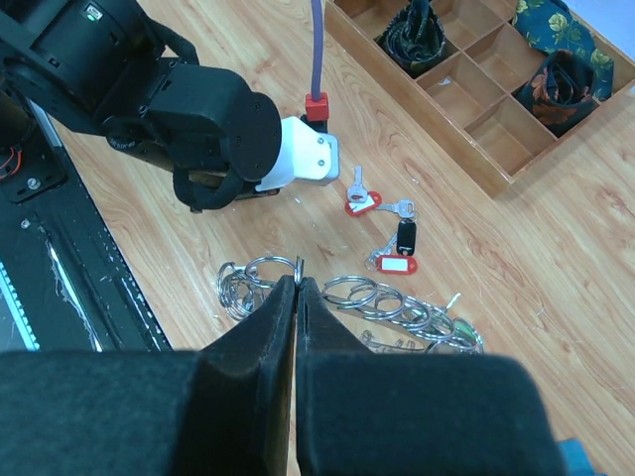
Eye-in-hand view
**Question:** From this vantage point, how far off is pixel (125, 202)? No need to be exact.
**Answer:** That's 47cm.

**Question:** What depth would a depth sensor at the camera report for pixel (565, 48)? No need to be exact.
**Answer:** Roughly 49cm from the viewpoint.

**Question:** Which of these is closer to the viewer: pixel (563, 414) or pixel (539, 196)?
**Answer:** I'd say pixel (563, 414).

**Question:** How long would a straight line from pixel (407, 146) to pixel (563, 414) be? No need to be exact.
**Answer:** The distance is about 36cm.

**Question:** How far is pixel (559, 361) located from pixel (565, 48)? No need to be exact.
**Answer:** The distance is about 39cm.

**Question:** Out of pixel (559, 361) and pixel (300, 19), which is closer in?
**Answer:** It's pixel (559, 361).

**Question:** Report the depth value at pixel (407, 146). No need to be exact.
**Answer:** Around 51cm.

